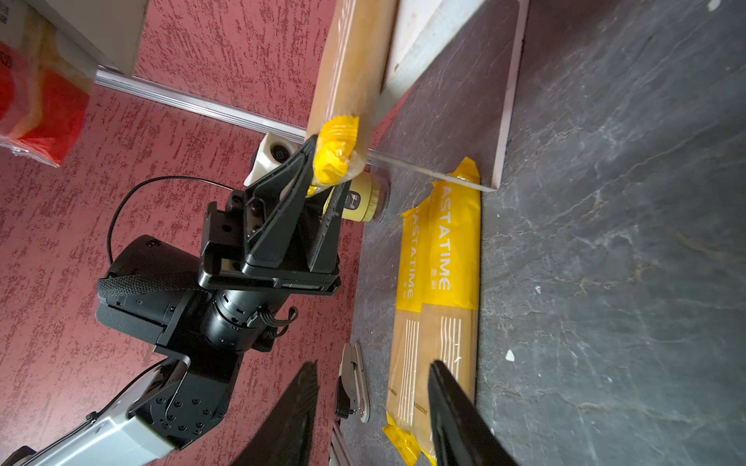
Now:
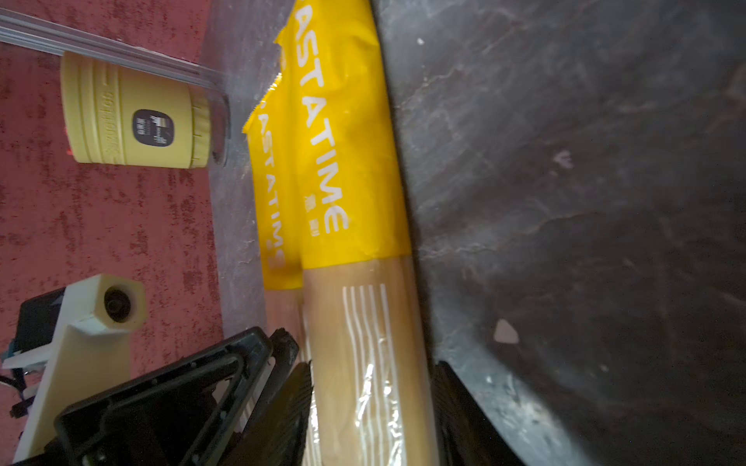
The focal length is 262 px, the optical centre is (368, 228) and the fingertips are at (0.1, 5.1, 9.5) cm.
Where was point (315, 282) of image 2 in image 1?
[428, 311]
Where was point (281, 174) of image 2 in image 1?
[420, 251]
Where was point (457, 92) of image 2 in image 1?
[508, 245]
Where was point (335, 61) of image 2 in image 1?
[457, 214]
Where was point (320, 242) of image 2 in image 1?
[434, 292]
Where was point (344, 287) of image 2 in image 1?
[442, 316]
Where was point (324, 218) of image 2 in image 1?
[439, 282]
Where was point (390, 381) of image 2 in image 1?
[455, 364]
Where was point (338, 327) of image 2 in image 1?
[436, 334]
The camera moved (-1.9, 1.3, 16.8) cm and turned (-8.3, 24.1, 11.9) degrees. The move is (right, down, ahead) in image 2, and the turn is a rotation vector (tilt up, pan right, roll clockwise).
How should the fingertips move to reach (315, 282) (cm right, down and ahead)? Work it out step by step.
Same point in image 1: (428, 311)
Lens distortion: small, but non-square pixels can throw off triangulation
Estimated depth: about 15.0 cm
Right of the camera: about -3.0 cm
Down from the camera: about 2.9 cm
From the fingertips = (right, down, depth) - fingertips = (-3.0, 2.9, 15.0) - (0.1, 5.1, 9.5) = (-3.1, -2.2, 5.5) cm
Between the fingers? no
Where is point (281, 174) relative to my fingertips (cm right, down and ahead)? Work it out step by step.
Same point in image 1: (420, 251)
Lens distortion: small, but non-square pixels can throw off triangulation
Estimated depth: about 18.8 cm
Right of the camera: about -6.2 cm
Down from the camera: about -3.6 cm
From the fingertips = (right, down, depth) - fingertips = (-6.2, -3.6, 18.8) - (0.1, 5.1, 9.5) = (-6.3, -8.7, 9.3) cm
Between the fingers? no
